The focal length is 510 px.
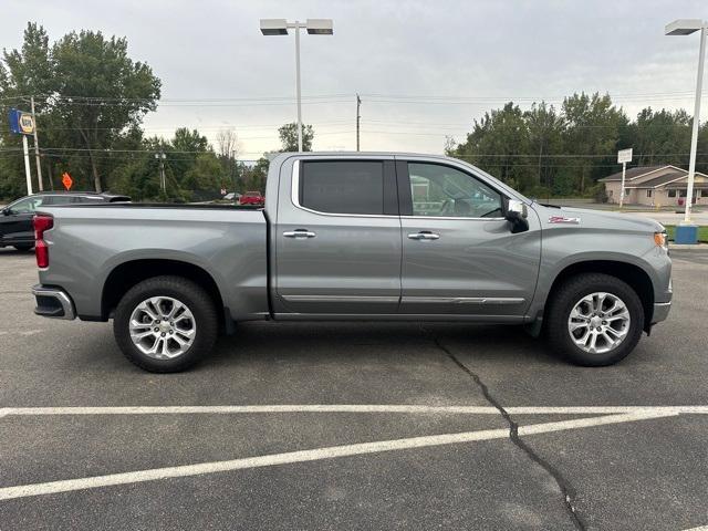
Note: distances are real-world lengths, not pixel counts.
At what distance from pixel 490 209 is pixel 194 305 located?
2.71 meters

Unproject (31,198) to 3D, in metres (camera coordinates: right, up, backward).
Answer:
(-9.10, 1.89, -14.44)

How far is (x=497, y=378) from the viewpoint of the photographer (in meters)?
4.41

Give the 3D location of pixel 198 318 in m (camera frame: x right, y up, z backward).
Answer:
(-1.34, -0.45, -4.42)

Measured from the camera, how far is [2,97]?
184 feet

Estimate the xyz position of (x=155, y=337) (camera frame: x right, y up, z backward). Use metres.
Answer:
(-1.72, -0.63, -4.44)

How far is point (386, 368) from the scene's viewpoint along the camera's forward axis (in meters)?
4.64

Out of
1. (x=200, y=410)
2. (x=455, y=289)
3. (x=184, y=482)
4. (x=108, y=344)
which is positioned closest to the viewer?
(x=184, y=482)

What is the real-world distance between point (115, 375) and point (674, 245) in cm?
1678

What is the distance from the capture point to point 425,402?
12.8 feet

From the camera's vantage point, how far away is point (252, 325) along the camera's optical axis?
6195mm

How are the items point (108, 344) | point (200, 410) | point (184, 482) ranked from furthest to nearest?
point (108, 344) → point (200, 410) → point (184, 482)

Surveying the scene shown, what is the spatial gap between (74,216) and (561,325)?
4334mm

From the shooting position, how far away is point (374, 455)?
10.3 feet

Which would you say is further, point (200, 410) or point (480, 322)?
point (480, 322)

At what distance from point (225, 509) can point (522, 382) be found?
8.98 ft

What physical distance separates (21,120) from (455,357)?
37.8 meters

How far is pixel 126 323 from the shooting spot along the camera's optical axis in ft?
14.4

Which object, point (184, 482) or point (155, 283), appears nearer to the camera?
point (184, 482)

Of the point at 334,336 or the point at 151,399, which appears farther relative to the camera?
the point at 334,336

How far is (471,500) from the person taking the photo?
2670mm

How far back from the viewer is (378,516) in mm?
2543

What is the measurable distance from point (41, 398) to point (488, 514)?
342 cm
